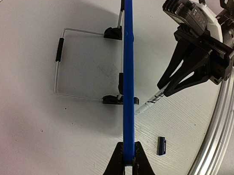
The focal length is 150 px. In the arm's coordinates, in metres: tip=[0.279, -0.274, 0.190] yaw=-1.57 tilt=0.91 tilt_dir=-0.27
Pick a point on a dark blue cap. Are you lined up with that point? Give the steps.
Dark blue cap: at (162, 145)
Going straight down, the gripper lands at: (99, 137)
Offset right in the image: about 0.134 m
Offset up in the image: about -0.020 m
Image right, in the arm's axes = (cos(yaw), sin(yaw)) = (cos(-1.57), sin(-1.57)) = (0.001, -1.000)
Image up, in the arm's axes = (-sin(yaw), cos(yaw)) = (1.000, 0.001)
Move = offset right * image right + offset up * image up = 0.134 * (0.001, -1.000) + (-0.020) * (1.000, 0.001) = (-0.020, -0.134) m
Target = tip + move = (0.279, -0.274) + (-0.020, -0.134) = (0.259, -0.408) m
Distance to move = sqrt((-0.020)^2 + (-0.134)^2) = 0.135 m
Lined up (within 0.02 m)? 0.135 >= 0.02, so no
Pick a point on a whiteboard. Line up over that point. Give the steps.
Whiteboard: at (128, 58)
Going straight down, the gripper lands at: (99, 137)
Offset right in the image: about -0.012 m, ignoring height (the point only appears right of the landing spot because of the viewpoint)
Offset up in the image: about 0.051 m
Image right, in the arm's axes = (cos(yaw), sin(yaw)) = (cos(-1.57), sin(-1.57)) = (0.001, -1.000)
Image up, in the arm's axes = (-sin(yaw), cos(yaw)) = (1.000, 0.001)
Move = offset right * image right + offset up * image up = -0.012 * (0.001, -1.000) + 0.051 * (1.000, 0.001) = (0.051, 0.012) m
Target = tip + move = (0.279, -0.274) + (0.051, 0.012) = (0.330, -0.262) m
Distance to move = sqrt(0.051^2 + 0.012^2) = 0.052 m
Lined up before the move (within 0.02 m)? 0.052 >= 0.02, so no
